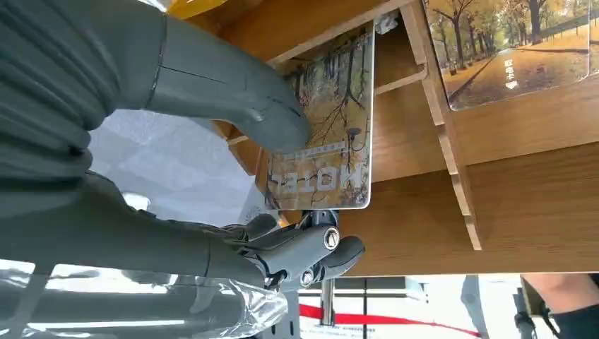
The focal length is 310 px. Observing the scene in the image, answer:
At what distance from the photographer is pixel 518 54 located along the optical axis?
5.30 inches

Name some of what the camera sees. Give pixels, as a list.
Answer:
- card [327,134]

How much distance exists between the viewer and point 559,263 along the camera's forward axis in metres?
0.138

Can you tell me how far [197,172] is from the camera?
2.111 metres

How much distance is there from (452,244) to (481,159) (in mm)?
53

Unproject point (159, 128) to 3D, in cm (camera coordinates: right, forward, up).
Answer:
(-79.2, 171.4, 24.0)

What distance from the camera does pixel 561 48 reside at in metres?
0.129

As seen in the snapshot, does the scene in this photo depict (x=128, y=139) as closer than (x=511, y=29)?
No

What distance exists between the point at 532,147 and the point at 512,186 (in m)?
0.024

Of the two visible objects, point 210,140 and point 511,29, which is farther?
point 210,140

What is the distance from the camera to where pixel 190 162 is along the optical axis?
1.993m

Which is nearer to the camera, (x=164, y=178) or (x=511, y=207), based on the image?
(x=511, y=207)

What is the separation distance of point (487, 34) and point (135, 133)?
6.448 ft

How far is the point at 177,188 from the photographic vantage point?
2.375 metres

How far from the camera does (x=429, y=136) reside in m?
0.187

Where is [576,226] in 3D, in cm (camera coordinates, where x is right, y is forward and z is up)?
(12.8, 14.0, -2.5)

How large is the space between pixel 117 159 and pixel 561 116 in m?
2.388

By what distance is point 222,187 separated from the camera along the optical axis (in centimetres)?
226.7
